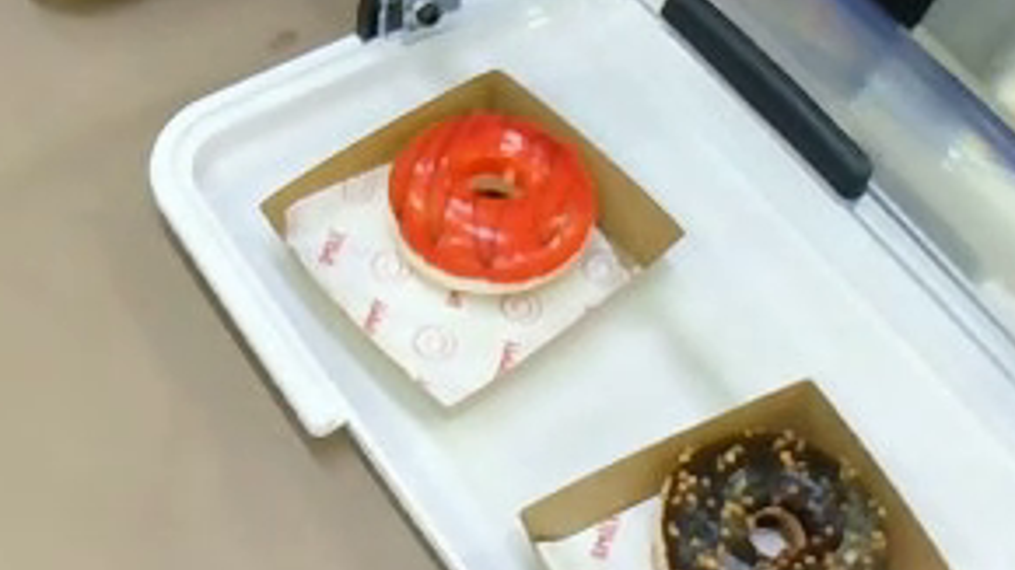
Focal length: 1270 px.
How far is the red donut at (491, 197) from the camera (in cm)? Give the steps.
True size ≈ 9.0 cm
Opposite edges: (390, 202), (593, 202)
Size in the image = 593 - 390 = 203 px
Depth = focal length × true size / size in the image = 1270 × 9.0 / 203 = 56.3 cm
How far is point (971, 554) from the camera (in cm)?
52.7
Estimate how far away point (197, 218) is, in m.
0.532
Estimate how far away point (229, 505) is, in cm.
48.9
